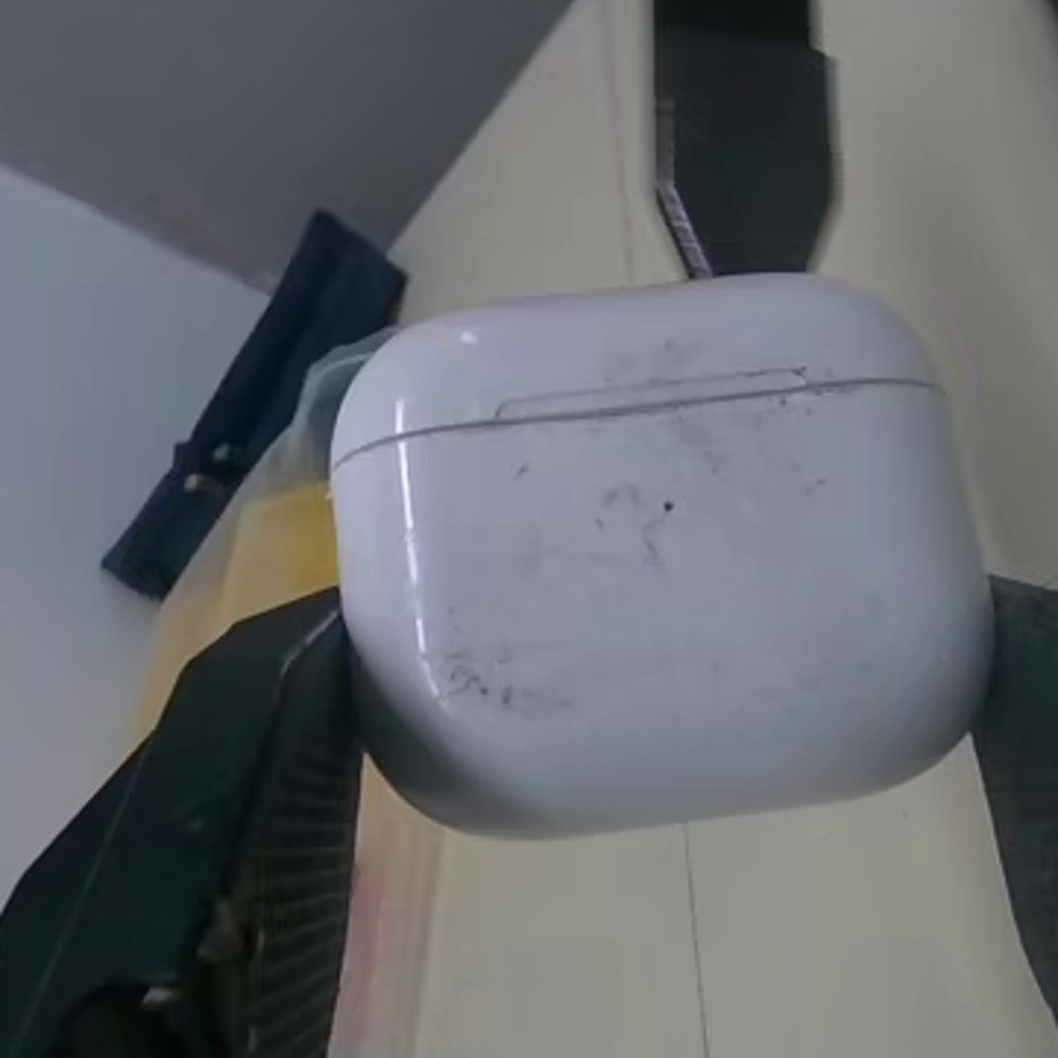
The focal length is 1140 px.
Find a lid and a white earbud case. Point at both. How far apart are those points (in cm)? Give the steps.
Lid: pixel (631, 344), depth ≈ 9.4 cm
White earbud case: pixel (660, 549), depth ≈ 8.7 cm
Gap across the image ≈ 1.7 cm
Depth gap = 9.4 - 8.7 = 0.7 cm
Straight-line distance = √(gap across the image² + depth gap²) = √(1.7² + 0.7²) = 1.8 cm
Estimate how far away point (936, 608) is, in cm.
8.9
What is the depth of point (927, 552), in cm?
9.0
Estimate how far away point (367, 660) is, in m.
0.089
